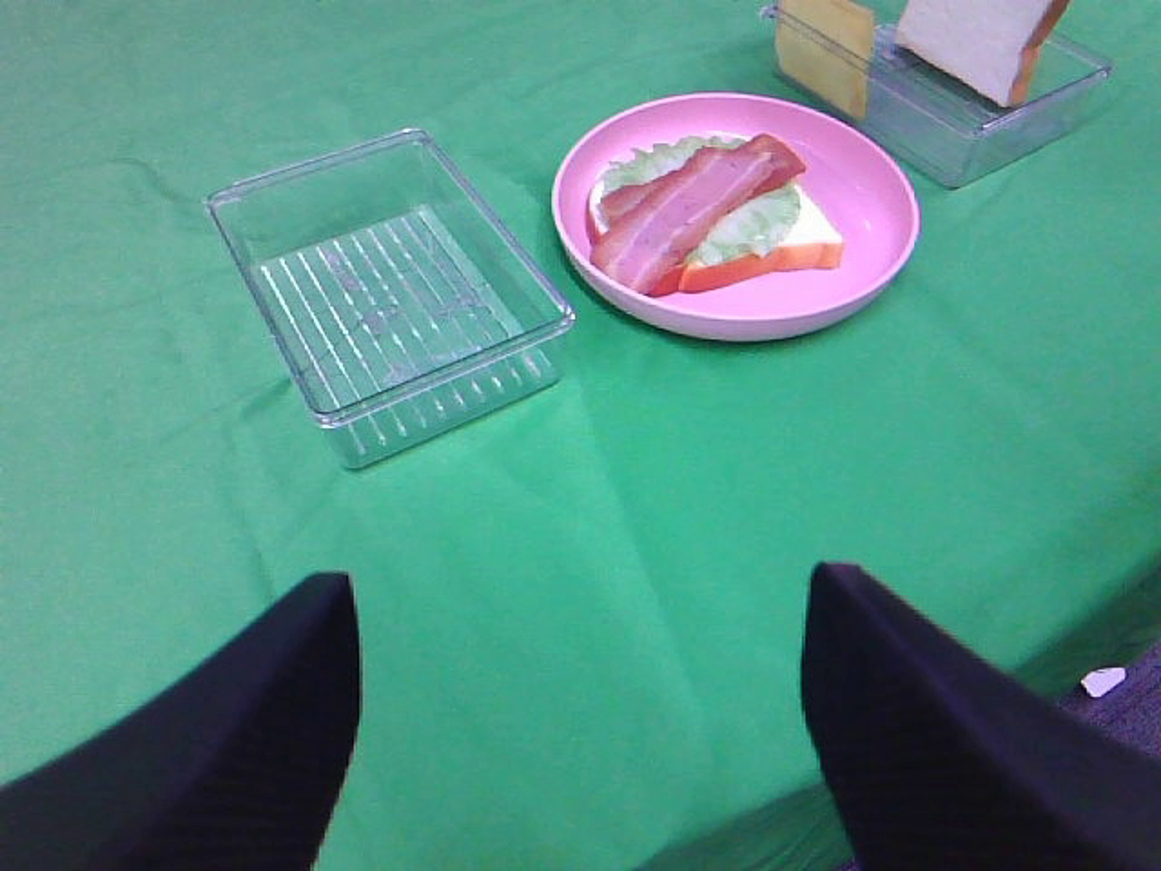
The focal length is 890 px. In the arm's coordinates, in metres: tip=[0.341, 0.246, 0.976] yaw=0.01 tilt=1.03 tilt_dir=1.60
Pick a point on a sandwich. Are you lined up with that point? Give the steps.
Sandwich: at (702, 213)
Spot straight below the gripper: below the image
Error right in the image ≈ 0.073 m
Error up in the image ≈ 0.350 m
Image right, in the arm's axes = (cos(yaw), sin(yaw)) = (cos(0.01), sin(0.01)) = (1.000, 0.010)
Image up, in the arm's axes = (-sin(yaw), cos(yaw)) = (-0.010, 1.000)
Move = error right × image right + error up × image up = 0.073 × (1.000, 0.010) + 0.350 × (-0.010, 1.000) = (0.069, 0.351) m
Target = tip + move = (0.341, 0.246) + (0.069, 0.351) = (0.410, 0.597) m
Length of the move = √(0.069² + 0.351²) = 0.358 m
Lined up (within 0.02 m)? 0.358 ≥ 0.02, so no
